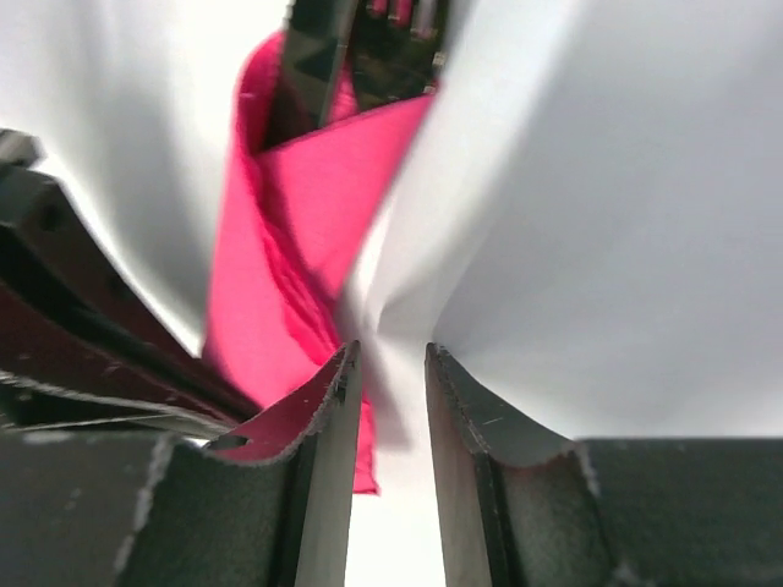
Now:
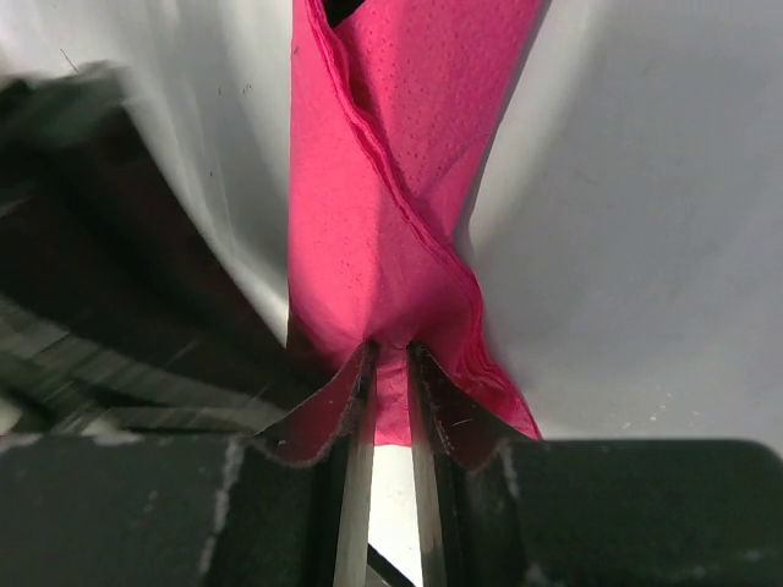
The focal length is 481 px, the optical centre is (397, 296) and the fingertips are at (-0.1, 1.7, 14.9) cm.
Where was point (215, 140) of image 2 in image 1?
[144, 199]
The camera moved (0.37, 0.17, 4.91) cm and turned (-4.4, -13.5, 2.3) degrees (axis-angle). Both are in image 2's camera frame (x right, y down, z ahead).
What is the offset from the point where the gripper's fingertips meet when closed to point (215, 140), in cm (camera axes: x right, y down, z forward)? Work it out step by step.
Same point in image 1: (144, 199)
Lens distortion: small
With the camera's turn undone = (144, 199) rotated by (4.4, 13.5, -2.3) degrees = (268, 178)
Disparity in x = 268 - 215 = 53 px
Pixels from centre = 268 - 397 = -129 px
Depth = (focal length · move right - pixels from centre · move ahead) / disparity = (481 · 0.37 - (-129) · 4.91) / 53 = (177.97 - (-633.39)) / 53 = 811.36 / 53 = 15.3 cm
Right of the camera = (x - centre x) · depth / focal length = (215 - 397) · 15.3 / 481 = -5.8 cm
Down from the camera = (y - centre y) · depth / focal length = (140 - 296) · 15.3 / 481 = -5.0 cm
From the fingertips = (right, down, depth) - fingertips = (-5.8, -5.0, 15.3) - (-0.1, 1.7, 14.9) = (-5.7, -6.7, 0.4) cm
Between the fingers? no
